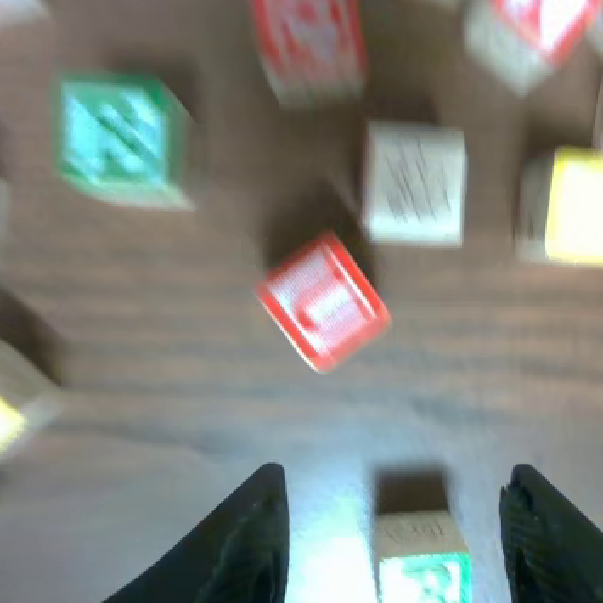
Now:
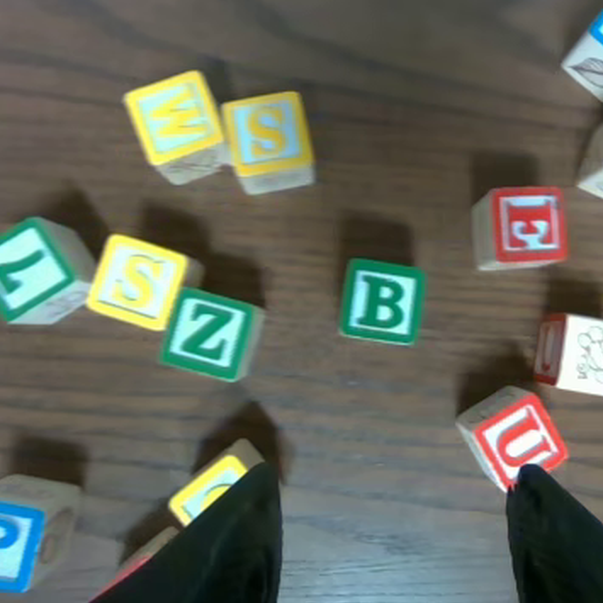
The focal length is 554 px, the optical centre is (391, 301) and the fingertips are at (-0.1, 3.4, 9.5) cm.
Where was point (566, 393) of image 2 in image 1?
[384, 240]
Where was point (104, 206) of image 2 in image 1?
out of view
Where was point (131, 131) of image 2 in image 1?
out of view
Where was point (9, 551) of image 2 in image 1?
out of view
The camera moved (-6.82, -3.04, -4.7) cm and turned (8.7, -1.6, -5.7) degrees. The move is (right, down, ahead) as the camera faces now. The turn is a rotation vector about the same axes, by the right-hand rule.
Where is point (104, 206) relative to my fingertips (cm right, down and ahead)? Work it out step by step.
In image 1: out of view, so can't triangulate
Depth ≈ 23.4 cm
Right of the camera ≈ -12.3 cm
Down from the camera ≈ -4.0 cm
Offset = (right, down, depth) − fingertips = (-12.3, -4.0, 23.4) − (-0.1, 3.4, 9.5) = (-12.2, -7.4, 13.9) cm
If I closed now, would that point be between the fingertips? no
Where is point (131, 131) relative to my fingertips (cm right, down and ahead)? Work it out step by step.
In image 1: out of view, so can't triangulate
Depth ≈ 23.7 cm
Right of the camera = (x − centre x) × depth ÷ focal length = (131 − 391) × 23.7 ÷ 554 = -11.1 cm
Down from the camera = (y − centre y) × depth ÷ focal length = (131 − 301) × 23.7 ÷ 554 = -7.3 cm
Offset = (right, down, depth) − fingertips = (-11.1, -7.3, 23.7) − (-0.1, 3.4, 9.5) = (-11.0, -10.7, 14.2) cm
If I closed now, would that point be between the fingertips? no
